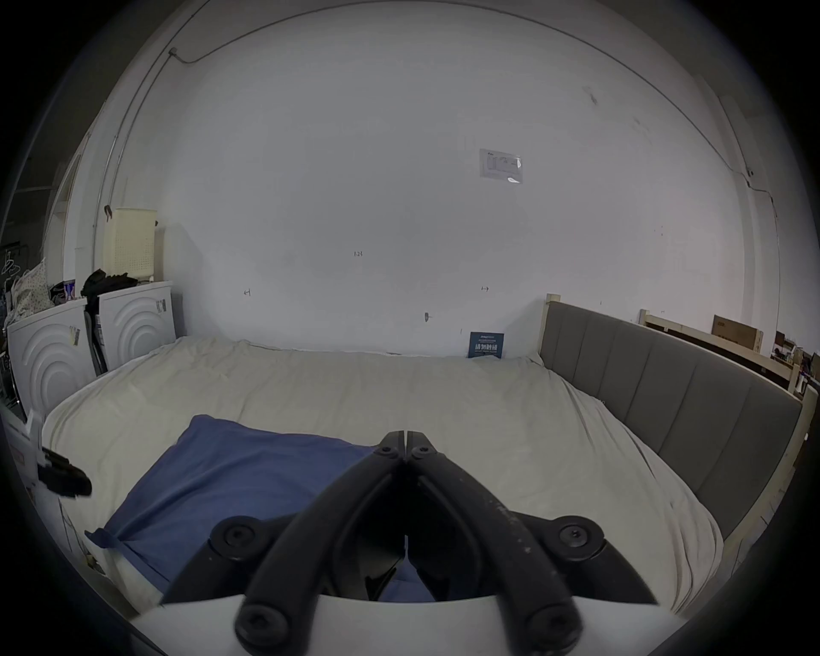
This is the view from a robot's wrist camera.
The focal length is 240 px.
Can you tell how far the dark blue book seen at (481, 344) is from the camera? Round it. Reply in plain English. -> Maybe 119 cm.
